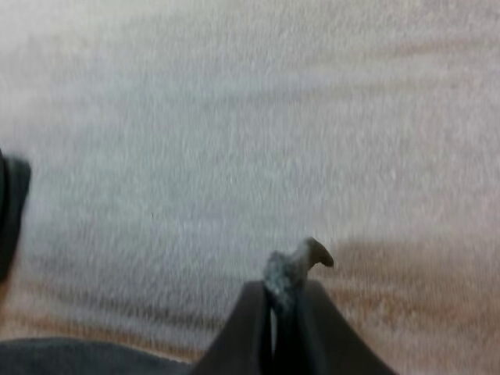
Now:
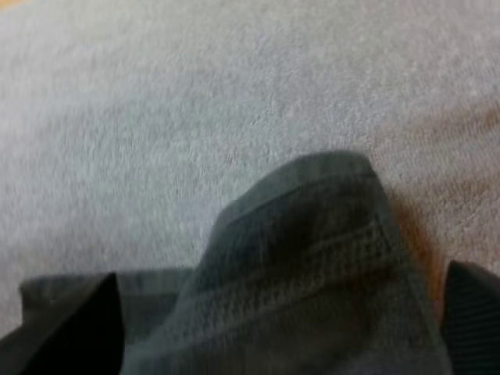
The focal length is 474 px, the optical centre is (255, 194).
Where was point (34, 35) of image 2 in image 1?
out of view
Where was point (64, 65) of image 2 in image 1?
out of view
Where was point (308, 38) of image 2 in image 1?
out of view
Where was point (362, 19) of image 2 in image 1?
out of view
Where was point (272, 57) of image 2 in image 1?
out of view
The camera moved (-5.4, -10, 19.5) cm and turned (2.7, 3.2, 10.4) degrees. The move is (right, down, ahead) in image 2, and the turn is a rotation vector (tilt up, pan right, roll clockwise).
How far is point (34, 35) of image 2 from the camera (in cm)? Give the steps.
Same point in image 1: out of view, so can't triangulate
Depth by eye ~ 43.2 cm
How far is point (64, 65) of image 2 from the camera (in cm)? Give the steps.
Same point in image 1: out of view, so can't triangulate
Depth by eye ~ 40.8 cm
